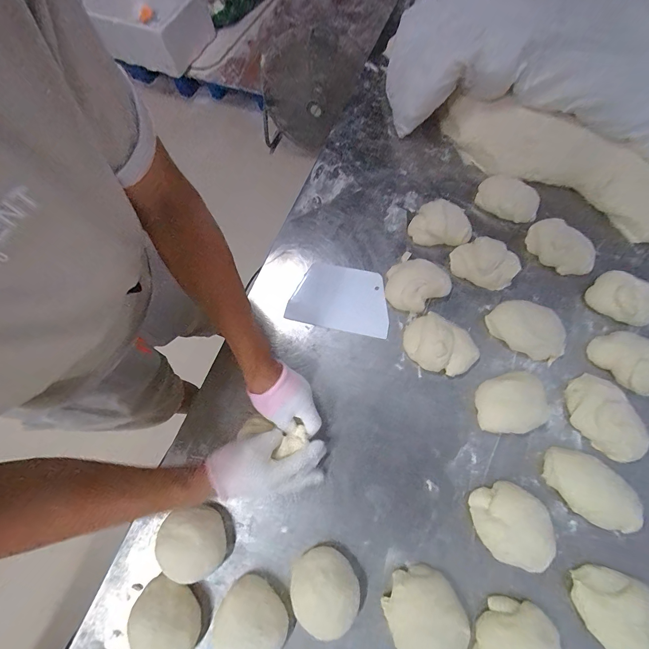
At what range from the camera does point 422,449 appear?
501mm

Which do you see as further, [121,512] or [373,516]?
[373,516]

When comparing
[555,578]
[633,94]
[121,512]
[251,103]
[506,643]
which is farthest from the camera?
[251,103]

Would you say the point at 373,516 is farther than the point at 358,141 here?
No

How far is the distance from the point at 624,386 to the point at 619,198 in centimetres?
44.0

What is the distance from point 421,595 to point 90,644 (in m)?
0.461

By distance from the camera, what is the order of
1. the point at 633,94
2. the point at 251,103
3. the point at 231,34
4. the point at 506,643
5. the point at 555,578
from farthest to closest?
the point at 231,34
the point at 251,103
the point at 633,94
the point at 555,578
the point at 506,643

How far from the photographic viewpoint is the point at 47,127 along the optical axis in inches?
8.43

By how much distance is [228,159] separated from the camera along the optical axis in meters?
1.967

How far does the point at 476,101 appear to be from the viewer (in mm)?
674

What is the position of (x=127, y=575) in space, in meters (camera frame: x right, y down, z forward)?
(-0.288, 0.367, 0.448)

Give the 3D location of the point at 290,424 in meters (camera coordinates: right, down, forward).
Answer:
(-0.052, 0.150, 0.459)

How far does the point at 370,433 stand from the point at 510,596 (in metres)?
0.288

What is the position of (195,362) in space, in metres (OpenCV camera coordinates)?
(-0.449, 0.131, 1.068)

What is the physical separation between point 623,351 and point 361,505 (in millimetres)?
508

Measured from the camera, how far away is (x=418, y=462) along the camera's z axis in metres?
0.493

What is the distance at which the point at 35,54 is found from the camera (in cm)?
19.5

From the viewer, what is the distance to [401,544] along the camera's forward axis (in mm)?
456

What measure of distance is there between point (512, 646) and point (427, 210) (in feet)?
2.236

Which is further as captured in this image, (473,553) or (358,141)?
(358,141)

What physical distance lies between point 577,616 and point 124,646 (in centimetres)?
63.0

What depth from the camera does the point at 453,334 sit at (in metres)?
0.519

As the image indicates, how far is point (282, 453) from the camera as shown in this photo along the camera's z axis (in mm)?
434
